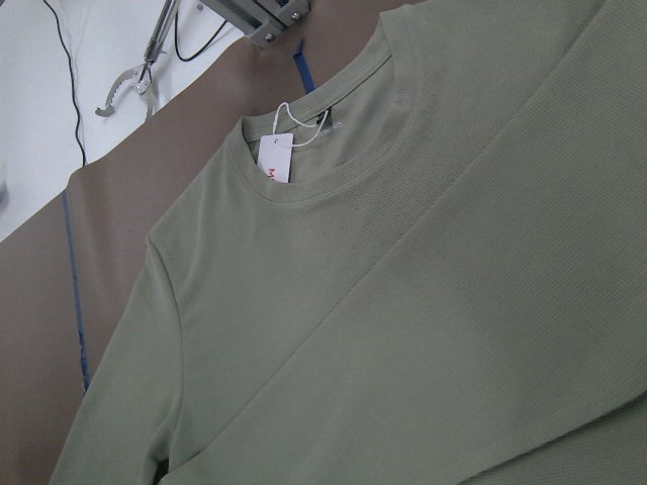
Does the point at (x=100, y=50) or the point at (x=209, y=54) sit farther from the camera?
Answer:
The point at (x=100, y=50) is the farther one.
Does the point at (x=456, y=459) or the point at (x=34, y=26) sit farther from the camera?
Answer:
The point at (x=34, y=26) is the farther one.
Does the point at (x=433, y=223) or the point at (x=168, y=199) sit farther from the camera?
Answer:
The point at (x=168, y=199) is the farther one.
In this image, is the point at (x=369, y=355) over 22 cm away from the camera? (yes/no)
Answer:
yes
